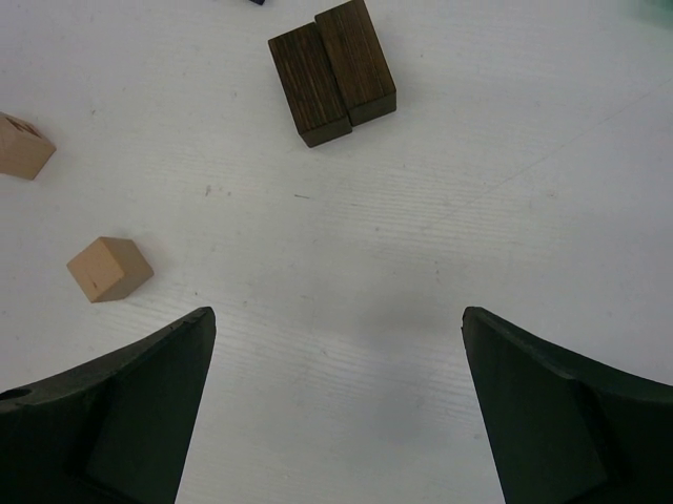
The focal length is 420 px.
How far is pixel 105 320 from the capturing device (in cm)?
27.8

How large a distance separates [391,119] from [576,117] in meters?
0.107

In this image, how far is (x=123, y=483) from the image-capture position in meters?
0.089

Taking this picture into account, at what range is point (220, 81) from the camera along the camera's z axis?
0.882 feet

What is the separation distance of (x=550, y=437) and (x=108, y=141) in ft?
1.006

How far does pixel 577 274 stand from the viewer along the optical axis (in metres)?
0.234

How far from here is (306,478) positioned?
9.93 inches

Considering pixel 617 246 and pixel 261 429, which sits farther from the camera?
pixel 261 429

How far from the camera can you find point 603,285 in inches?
9.11

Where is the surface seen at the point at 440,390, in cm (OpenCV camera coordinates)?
(5.6, 7.7, 24.3)

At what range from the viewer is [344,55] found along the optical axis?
0.227m

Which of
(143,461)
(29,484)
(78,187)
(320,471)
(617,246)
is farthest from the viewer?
(78,187)

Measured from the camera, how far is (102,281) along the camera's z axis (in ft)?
0.801

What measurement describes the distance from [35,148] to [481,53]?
29.4cm

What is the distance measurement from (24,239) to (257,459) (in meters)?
0.225

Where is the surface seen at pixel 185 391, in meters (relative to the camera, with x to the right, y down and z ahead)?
(-0.048, 0.040, 0.123)

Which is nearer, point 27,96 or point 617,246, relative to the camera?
point 617,246
